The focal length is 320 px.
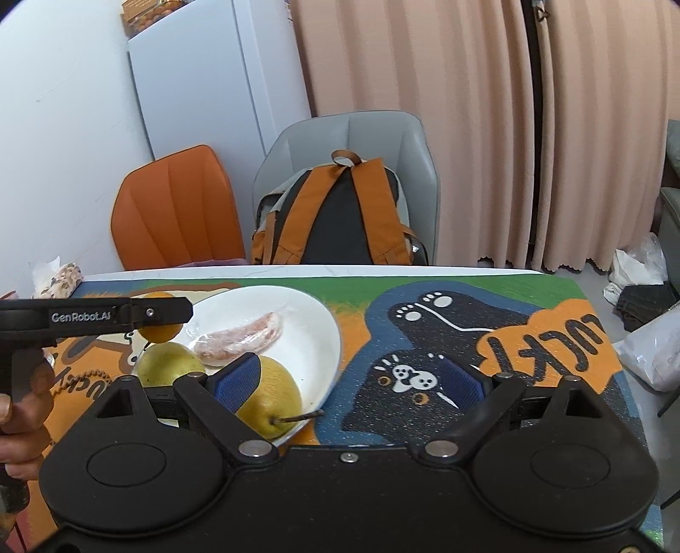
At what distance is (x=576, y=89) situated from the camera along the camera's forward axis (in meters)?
0.894

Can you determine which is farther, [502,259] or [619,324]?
[502,259]

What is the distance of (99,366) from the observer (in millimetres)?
308

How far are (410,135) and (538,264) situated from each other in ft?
3.853

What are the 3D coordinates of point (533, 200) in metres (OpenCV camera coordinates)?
(0.870, -0.377, 1.287)

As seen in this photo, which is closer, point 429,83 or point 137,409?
point 137,409

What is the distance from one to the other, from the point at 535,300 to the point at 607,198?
142.9 centimetres

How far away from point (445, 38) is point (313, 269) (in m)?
1.185

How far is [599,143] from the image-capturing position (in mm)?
1000

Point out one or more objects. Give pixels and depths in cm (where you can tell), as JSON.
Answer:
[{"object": "snack bag", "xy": [55, 276]}, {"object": "wrapped pomelo segment", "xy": [238, 338], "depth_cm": 28.1}, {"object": "orange chair", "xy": [174, 208], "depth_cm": 95.6}, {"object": "orange-and-black backpack", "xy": [340, 212], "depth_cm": 63.0}, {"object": "cartoon table mat", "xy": [446, 332], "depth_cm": 29.0}]

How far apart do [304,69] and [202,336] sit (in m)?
1.297

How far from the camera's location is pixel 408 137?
0.637 meters

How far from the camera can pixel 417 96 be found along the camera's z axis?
3.730 feet

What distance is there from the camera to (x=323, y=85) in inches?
46.68

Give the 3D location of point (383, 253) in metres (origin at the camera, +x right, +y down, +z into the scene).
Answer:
(0.063, -0.050, 0.591)

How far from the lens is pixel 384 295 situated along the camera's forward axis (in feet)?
1.154

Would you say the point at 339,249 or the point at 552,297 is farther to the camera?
the point at 339,249

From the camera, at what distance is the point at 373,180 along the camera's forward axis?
0.619 metres
